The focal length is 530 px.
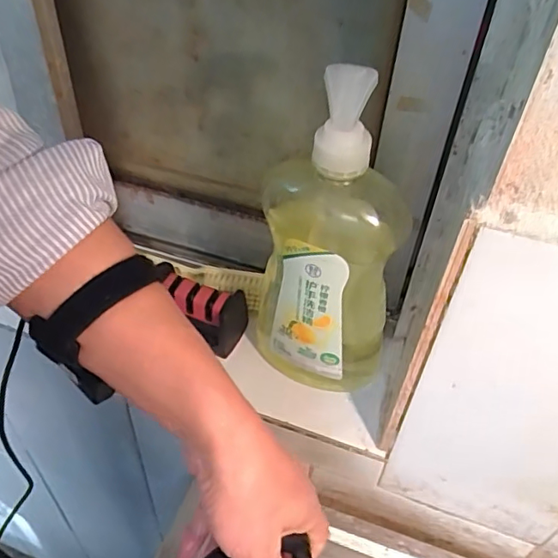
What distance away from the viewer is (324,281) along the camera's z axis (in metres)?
0.38

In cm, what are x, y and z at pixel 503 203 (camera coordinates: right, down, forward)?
(11.4, -3.8, 27.1)

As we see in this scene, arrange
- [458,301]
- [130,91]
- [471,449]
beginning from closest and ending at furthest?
[458,301] → [471,449] → [130,91]

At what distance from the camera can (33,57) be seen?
45.2 cm

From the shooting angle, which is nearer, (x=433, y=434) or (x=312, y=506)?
(x=312, y=506)

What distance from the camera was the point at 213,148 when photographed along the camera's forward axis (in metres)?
0.49

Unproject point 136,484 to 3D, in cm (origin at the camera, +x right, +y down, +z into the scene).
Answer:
(-18.3, 26.3, 68.4)

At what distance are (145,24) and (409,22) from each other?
217 millimetres

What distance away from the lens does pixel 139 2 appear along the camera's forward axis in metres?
0.43

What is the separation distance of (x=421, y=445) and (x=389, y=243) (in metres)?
0.17

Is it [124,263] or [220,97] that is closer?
[124,263]

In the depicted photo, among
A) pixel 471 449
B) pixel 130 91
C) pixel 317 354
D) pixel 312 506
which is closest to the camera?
pixel 312 506

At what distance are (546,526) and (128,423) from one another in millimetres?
402

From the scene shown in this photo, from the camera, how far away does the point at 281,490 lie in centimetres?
31.7

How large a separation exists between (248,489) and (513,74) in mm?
286

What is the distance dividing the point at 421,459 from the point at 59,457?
1.629 ft

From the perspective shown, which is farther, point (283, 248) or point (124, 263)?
point (283, 248)

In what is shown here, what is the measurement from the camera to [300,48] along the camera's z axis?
41.6 centimetres

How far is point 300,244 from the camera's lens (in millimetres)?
366

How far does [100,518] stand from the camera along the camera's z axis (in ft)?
2.73

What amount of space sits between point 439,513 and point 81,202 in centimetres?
39.3

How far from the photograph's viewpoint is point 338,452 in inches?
18.09

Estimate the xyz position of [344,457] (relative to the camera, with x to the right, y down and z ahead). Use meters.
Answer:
(0.057, 0.154, 0.461)
